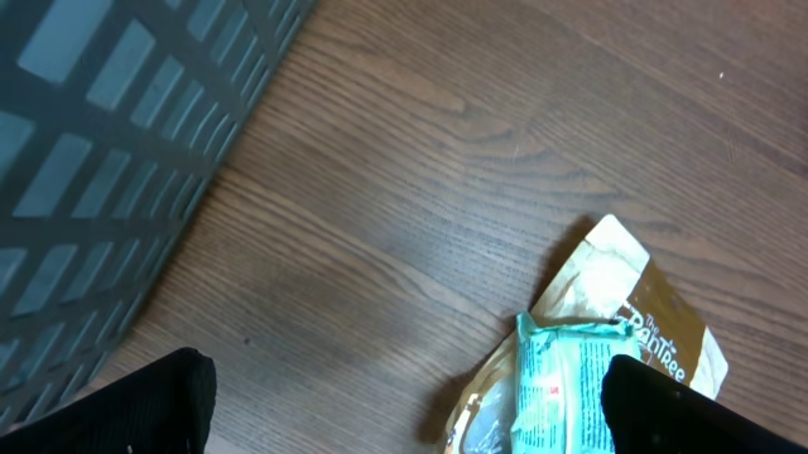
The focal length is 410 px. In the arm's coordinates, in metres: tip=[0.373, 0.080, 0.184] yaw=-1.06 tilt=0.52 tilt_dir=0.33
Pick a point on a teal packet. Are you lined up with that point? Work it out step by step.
Teal packet: at (564, 352)
Where the gripper would land: (376, 290)
Offset right in the picture ≈ 0.114 m
Offset up in the picture ≈ -0.034 m
Picture right, in the arm's axes = (cos(yaw), sin(yaw)) = (cos(-1.06), sin(-1.06)) = (0.489, -0.872)
Picture up, in the arm's axes = (-sin(yaw), cos(yaw)) = (0.872, 0.489)
Move = offset right * picture right + offset up * picture up = 0.114 * (0.489, -0.872) + (-0.034) * (0.872, 0.489) = (0.026, -0.116) m
Goal = tip + move = (0.373, 0.080) + (0.026, -0.116) = (0.399, -0.036) m
Distance to move = sqrt(0.026^2 + (-0.116)^2) = 0.119 m
Lined up (within 0.02 m)? 0.119 >= 0.02, so no
